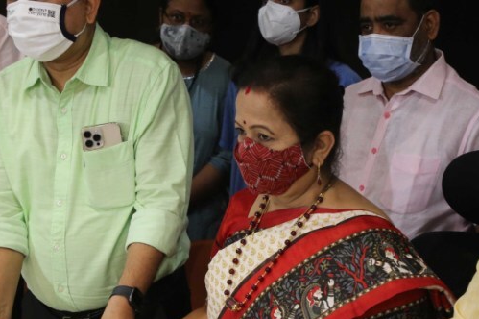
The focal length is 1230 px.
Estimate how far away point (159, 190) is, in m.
2.34
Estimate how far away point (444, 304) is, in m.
2.06
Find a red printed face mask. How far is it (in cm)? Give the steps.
Position in the image: (270, 166)
Edges: (235, 159), (306, 173)
Span in pixels = √((306 − 235)² + (173 − 159)²) = 72 px
Actual span ≈ 12.5 cm
Depth = focal length × actual span / span in pixels = 1230 × 12.5 / 72 = 213.5 cm
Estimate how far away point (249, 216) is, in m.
2.25
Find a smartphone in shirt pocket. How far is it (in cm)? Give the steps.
Position in the image: (107, 166)
Edges: (100, 124), (115, 208)
Span in pixels = √((115 − 100)² + (208 − 124)²) = 85 px
Actual span ≈ 16.1 cm
Depth = focal length × actual span / span in pixels = 1230 × 16.1 / 85 = 233.0 cm
